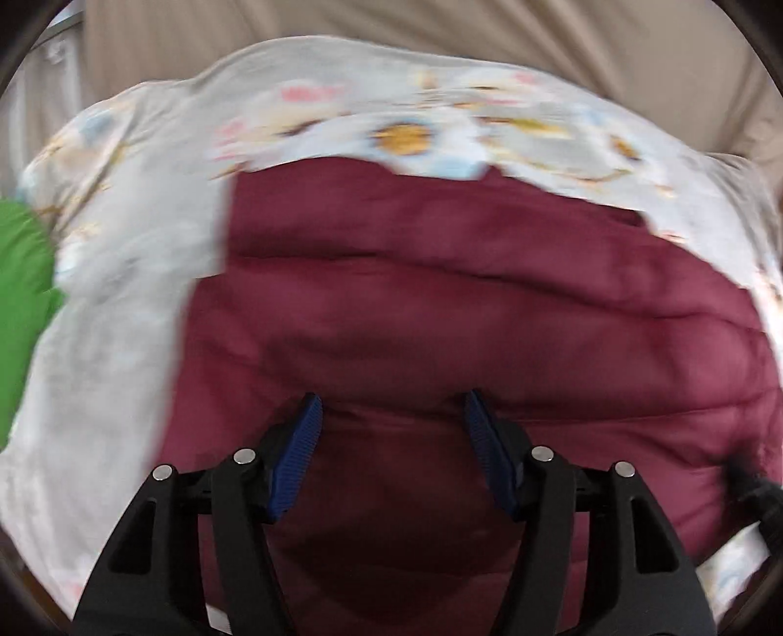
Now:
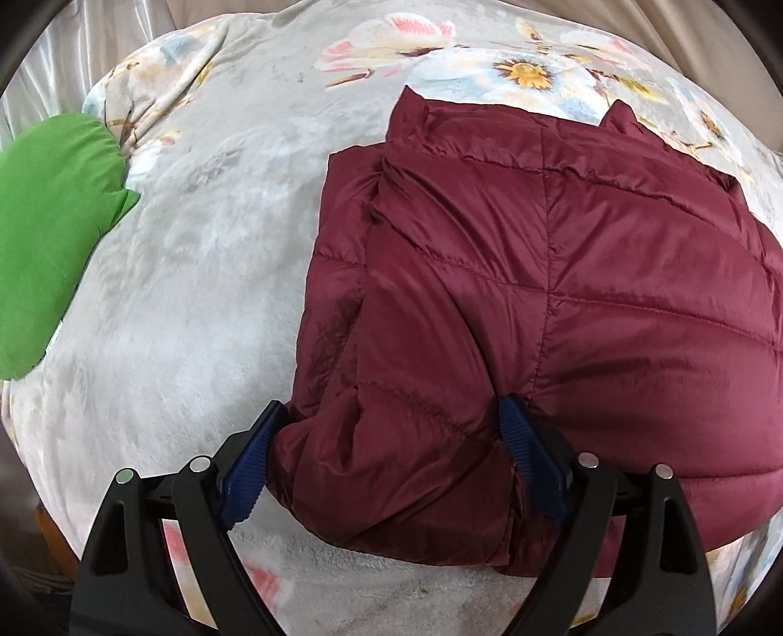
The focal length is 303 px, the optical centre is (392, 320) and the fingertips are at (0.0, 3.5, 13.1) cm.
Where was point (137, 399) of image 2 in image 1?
[85, 491]
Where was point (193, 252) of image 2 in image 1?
[104, 371]
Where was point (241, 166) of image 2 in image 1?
[136, 281]
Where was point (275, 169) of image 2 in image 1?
[160, 288]
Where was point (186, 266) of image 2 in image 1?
[101, 384]
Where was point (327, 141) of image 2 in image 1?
[200, 256]
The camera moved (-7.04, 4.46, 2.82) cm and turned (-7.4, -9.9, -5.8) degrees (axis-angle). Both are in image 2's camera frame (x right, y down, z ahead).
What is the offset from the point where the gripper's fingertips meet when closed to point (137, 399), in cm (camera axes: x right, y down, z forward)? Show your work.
Match in image 1: (85, 491)
Lens distortion: too large to triangulate
Depth by eye ≈ 13.8 cm
Right of the camera ≈ -16.4 cm
Down from the camera ≈ 5.1 cm
From the fingertips = (right, down, depth) - fingertips = (-16.4, 5.1, 13.8) - (0.0, 3.5, 13.1) = (-16.4, 1.6, 0.7) cm
Between the fingers? no
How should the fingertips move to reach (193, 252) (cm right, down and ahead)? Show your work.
Match in image 1: (104, 371)
Lens distortion: too large to triangulate
Depth by eye ≈ 18.0 cm
Right of the camera ≈ -14.3 cm
Down from the camera ≈ -4.9 cm
From the fingertips = (right, down, depth) - fingertips = (-14.3, -4.9, 18.0) - (0.0, 3.5, 13.1) = (-14.3, -8.4, 4.9) cm
Between the fingers? no
